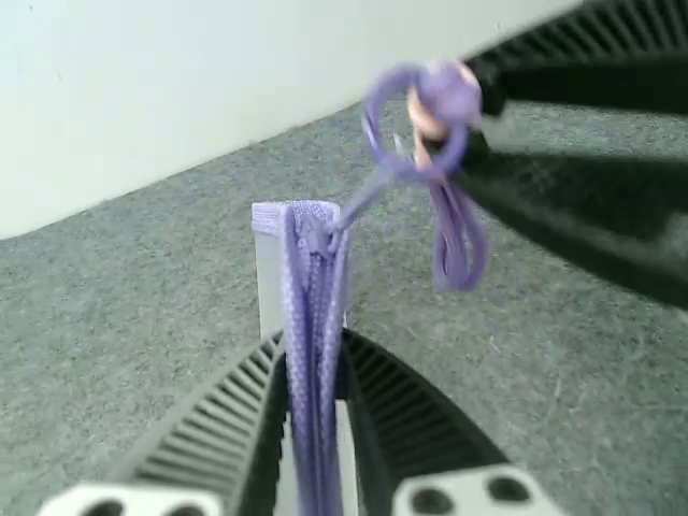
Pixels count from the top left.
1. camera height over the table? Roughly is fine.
33 cm
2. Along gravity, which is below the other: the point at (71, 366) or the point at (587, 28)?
The point at (71, 366)
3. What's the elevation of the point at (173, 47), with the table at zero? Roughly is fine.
12 cm
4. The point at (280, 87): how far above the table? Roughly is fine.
5 cm
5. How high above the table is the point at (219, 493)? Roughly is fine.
25 cm
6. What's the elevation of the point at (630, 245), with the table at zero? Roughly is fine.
26 cm
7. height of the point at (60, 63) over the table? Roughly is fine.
14 cm
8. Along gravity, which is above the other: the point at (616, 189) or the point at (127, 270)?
The point at (616, 189)
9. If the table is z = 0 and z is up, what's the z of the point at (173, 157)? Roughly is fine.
2 cm
